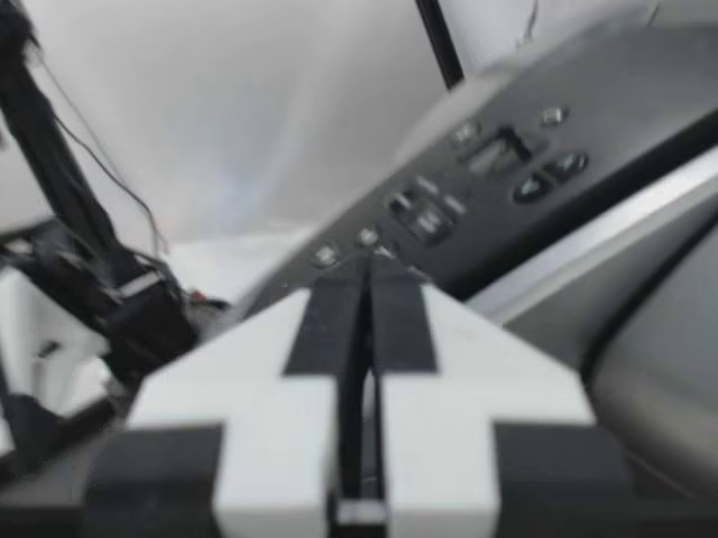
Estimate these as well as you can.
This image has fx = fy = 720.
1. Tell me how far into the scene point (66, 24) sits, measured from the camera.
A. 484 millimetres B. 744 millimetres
B
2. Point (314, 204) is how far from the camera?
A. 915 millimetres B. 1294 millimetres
A
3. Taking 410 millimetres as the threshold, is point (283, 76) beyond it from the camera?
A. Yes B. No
A
